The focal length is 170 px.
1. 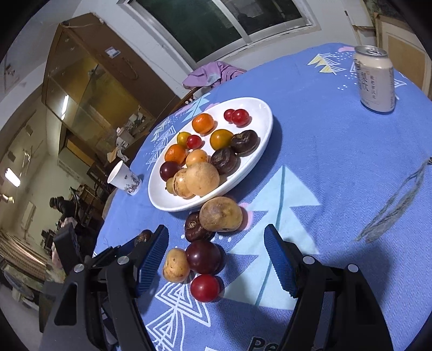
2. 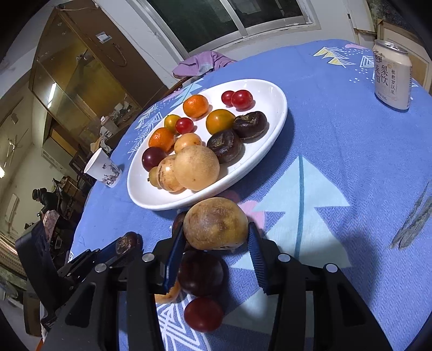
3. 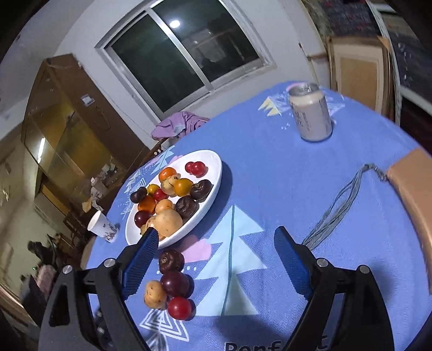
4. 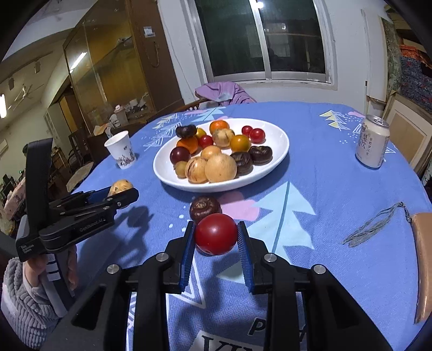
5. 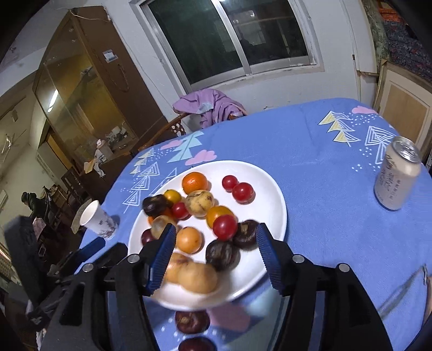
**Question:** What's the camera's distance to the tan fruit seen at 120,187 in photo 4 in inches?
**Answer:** 7.9

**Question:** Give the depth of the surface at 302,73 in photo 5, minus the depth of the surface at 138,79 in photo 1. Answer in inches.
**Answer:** -5.7

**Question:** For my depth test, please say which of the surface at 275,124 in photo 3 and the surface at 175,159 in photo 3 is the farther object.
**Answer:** surface at 175,159 in photo 3

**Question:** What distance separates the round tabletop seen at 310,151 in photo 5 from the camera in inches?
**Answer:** 11.1

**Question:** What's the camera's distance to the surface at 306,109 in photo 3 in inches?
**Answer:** 8.2

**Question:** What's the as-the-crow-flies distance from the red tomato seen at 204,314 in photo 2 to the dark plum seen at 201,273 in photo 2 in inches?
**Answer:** 1.3

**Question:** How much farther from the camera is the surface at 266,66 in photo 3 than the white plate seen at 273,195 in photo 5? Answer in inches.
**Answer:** 33.6

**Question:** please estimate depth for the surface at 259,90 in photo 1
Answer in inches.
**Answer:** 13.4

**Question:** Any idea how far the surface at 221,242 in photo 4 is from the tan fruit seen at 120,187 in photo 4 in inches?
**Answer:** 6.5

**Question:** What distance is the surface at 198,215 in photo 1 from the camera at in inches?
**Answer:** 8.1

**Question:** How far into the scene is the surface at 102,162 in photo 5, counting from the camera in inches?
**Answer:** 45.3

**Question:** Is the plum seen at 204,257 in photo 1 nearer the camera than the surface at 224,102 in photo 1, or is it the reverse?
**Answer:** plum seen at 204,257 in photo 1

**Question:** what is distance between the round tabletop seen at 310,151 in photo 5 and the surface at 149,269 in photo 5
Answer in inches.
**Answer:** 12.6

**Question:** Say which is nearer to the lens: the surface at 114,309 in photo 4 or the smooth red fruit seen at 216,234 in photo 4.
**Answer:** surface at 114,309 in photo 4

